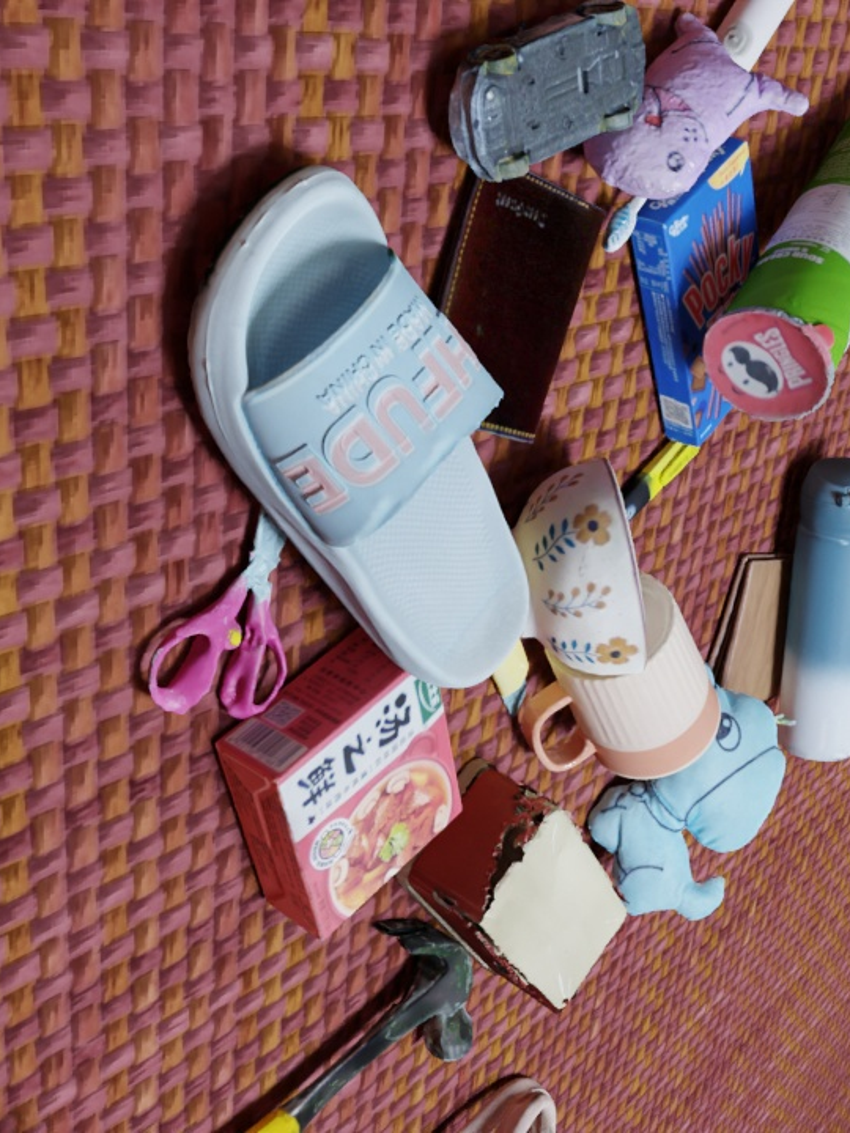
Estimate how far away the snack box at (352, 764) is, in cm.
69.3
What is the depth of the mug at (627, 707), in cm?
84.0
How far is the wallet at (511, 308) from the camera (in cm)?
68.2
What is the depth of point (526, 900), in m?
0.800
